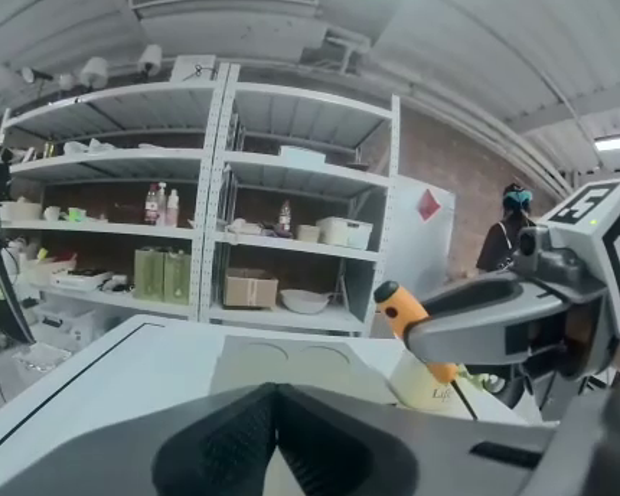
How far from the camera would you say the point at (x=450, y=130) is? About 2.13 m from the camera.
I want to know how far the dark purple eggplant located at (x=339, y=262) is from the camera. I can't see the dark purple eggplant here.
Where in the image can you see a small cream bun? I don't see a small cream bun.
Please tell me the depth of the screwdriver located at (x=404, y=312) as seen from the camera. Somewhere near 0.14 m.
